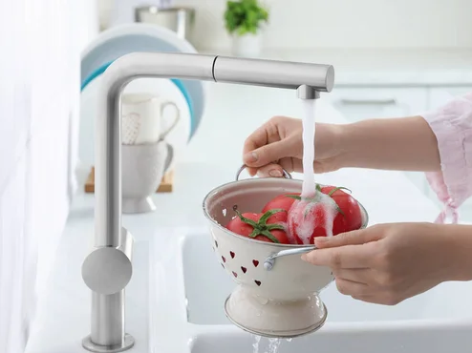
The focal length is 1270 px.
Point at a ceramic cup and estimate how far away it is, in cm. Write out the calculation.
Pixel: (142, 174)
Edges: (130, 213), (153, 143)
Span in the image = sqrt((153 - 130)^2 + (213 - 143)^2) = 74 px
Real span ≈ 12.6 cm
Distance = focal length * real span / span in the image = 1270 * 12.6 / 74 = 216.2 cm
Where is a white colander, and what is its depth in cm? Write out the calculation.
Pixel: (266, 263)
Edges: (237, 172), (294, 336)
Span in the image = sqrt((294 - 237)^2 + (336 - 172)^2) = 174 px
Real span ≈ 20.7 cm
Distance = focal length * real span / span in the image = 1270 * 20.7 / 174 = 151.1 cm
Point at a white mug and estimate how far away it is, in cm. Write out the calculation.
Pixel: (144, 118)
Edges: (121, 123), (179, 110)
Span in the image = sqrt((179 - 121)^2 + (123 - 110)^2) = 59 px
Real span ≈ 10.1 cm
Distance = focal length * real span / span in the image = 1270 * 10.1 / 59 = 217.4 cm
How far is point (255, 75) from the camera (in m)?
1.460
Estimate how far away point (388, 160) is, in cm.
193.3
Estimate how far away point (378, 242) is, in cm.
150.2
